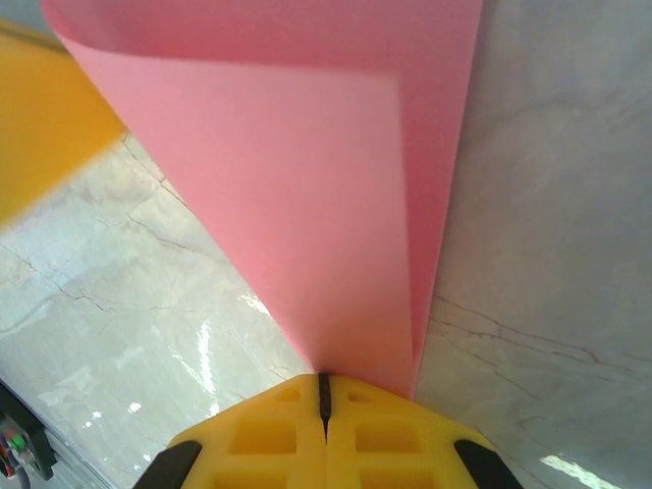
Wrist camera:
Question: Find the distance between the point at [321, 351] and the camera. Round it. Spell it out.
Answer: Nine centimetres.

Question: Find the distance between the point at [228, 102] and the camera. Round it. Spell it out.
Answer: Seven centimetres.

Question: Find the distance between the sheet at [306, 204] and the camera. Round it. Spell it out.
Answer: Seven centimetres.

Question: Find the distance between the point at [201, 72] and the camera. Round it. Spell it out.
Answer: Seven centimetres.

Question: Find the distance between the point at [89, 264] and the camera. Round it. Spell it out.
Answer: Fourteen centimetres.

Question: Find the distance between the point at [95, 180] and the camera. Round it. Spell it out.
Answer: Eleven centimetres.

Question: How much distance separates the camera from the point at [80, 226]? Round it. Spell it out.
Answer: Thirteen centimetres.

